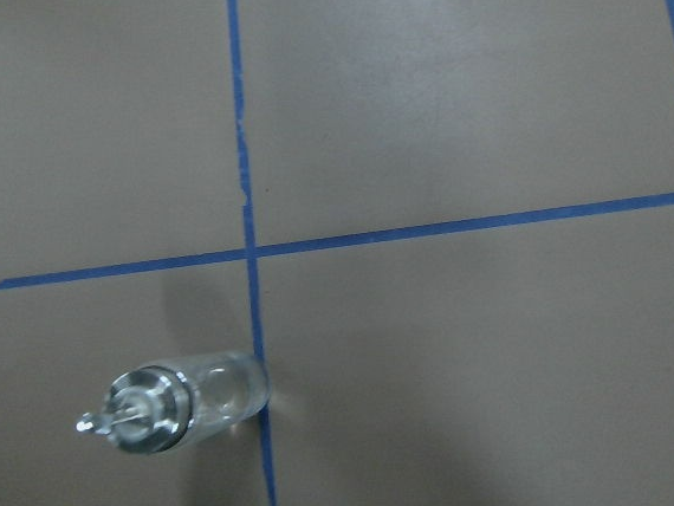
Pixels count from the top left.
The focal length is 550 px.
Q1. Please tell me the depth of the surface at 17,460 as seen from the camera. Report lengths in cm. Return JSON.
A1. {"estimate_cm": 52.4}

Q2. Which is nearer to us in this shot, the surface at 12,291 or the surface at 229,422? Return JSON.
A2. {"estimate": "surface at 229,422"}

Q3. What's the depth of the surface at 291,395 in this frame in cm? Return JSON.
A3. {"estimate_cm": 48.8}

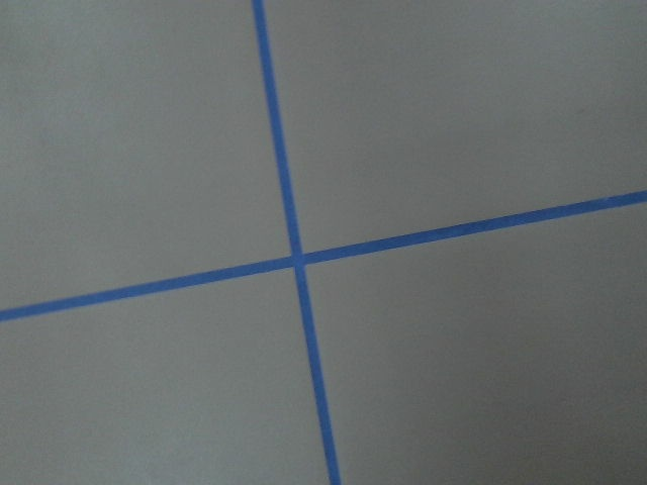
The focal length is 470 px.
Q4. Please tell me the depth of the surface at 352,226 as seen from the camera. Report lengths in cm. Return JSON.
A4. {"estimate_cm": 41.7}

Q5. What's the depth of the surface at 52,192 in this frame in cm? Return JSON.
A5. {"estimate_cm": 43.4}

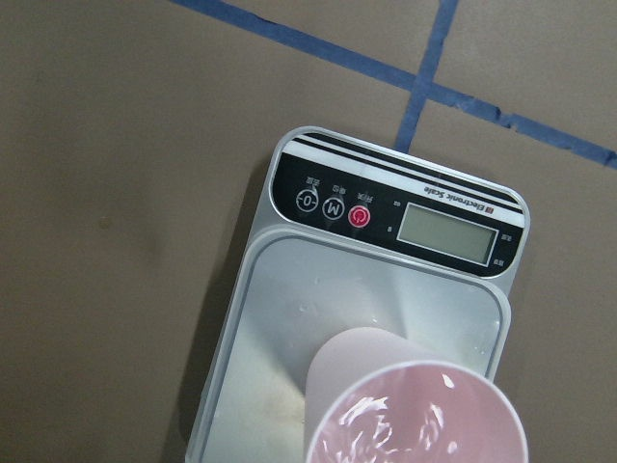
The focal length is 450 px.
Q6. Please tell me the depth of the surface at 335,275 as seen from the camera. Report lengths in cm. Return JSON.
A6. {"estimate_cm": 22.8}

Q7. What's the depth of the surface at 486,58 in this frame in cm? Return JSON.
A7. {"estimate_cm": 26.1}

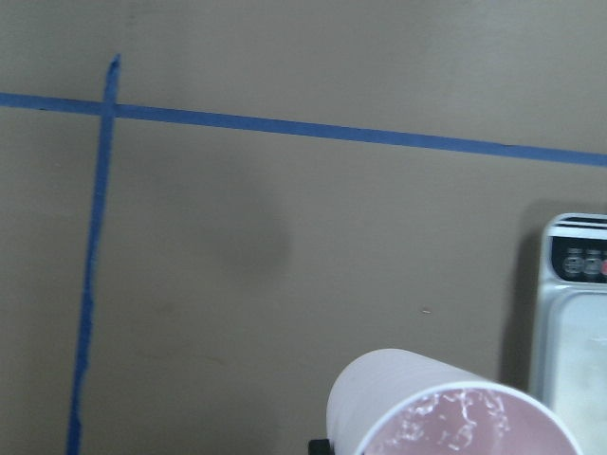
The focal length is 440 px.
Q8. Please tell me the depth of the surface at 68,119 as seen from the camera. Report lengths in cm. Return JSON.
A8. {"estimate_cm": 32.6}

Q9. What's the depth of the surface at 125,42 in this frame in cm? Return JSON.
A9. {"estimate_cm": 32.8}

